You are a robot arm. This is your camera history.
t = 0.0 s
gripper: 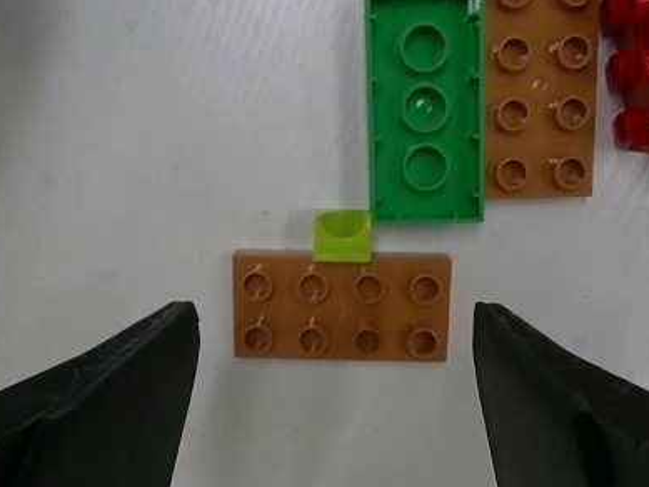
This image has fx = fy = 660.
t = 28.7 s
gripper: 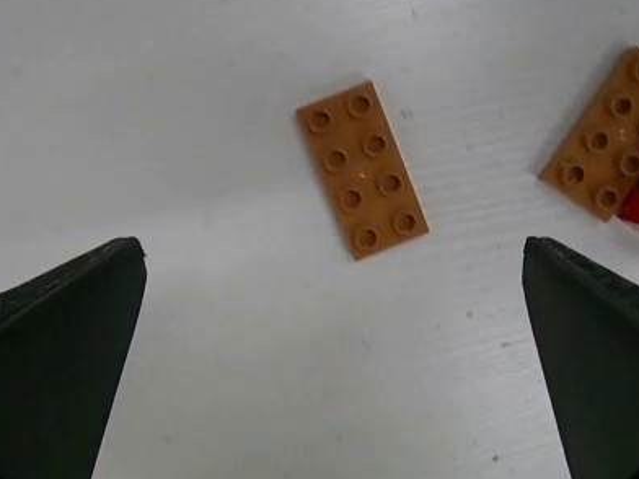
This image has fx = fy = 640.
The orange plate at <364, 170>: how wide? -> Approximately 3.2 cm
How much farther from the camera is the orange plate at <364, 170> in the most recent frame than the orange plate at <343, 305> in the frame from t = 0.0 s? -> 5.6 cm
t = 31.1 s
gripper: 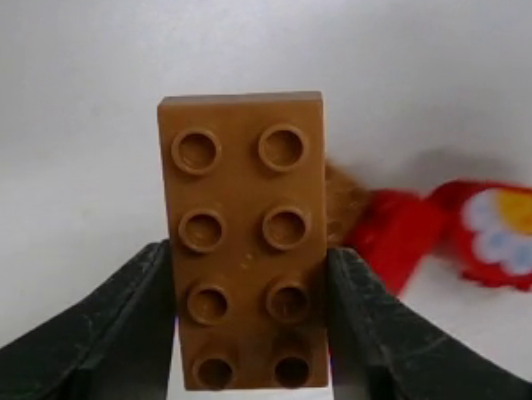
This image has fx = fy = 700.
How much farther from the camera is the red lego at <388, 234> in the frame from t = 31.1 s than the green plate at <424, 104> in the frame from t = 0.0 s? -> 9.4 cm
